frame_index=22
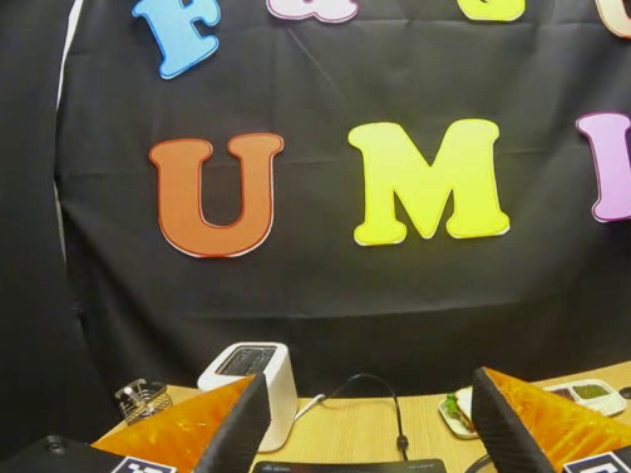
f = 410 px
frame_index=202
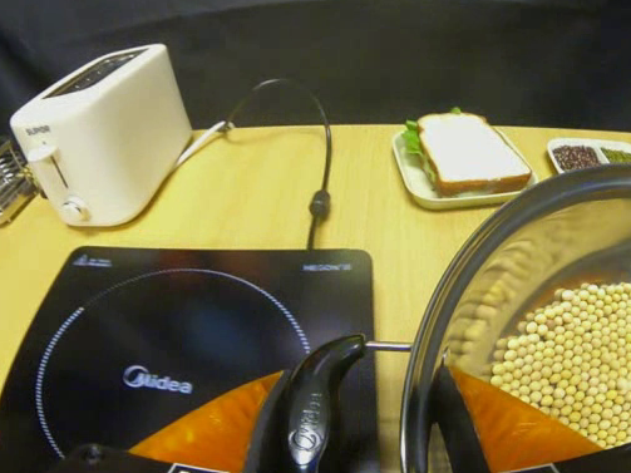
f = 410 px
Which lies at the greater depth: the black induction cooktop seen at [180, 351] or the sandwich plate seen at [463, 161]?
the sandwich plate
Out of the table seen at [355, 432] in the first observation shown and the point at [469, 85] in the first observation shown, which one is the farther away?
the point at [469, 85] in the first observation shown
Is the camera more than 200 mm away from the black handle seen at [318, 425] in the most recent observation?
no
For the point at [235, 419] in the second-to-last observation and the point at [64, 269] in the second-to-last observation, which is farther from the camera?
the point at [64, 269] in the second-to-last observation
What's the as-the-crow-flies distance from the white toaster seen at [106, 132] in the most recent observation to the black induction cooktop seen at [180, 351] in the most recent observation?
245 mm
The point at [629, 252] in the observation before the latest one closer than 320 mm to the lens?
no
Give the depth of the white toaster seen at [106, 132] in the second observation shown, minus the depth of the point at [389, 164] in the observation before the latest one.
-462 mm
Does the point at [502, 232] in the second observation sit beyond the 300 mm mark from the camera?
no
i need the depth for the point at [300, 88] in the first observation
807 mm
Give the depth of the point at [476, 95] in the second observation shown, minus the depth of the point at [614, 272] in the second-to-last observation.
-194 mm
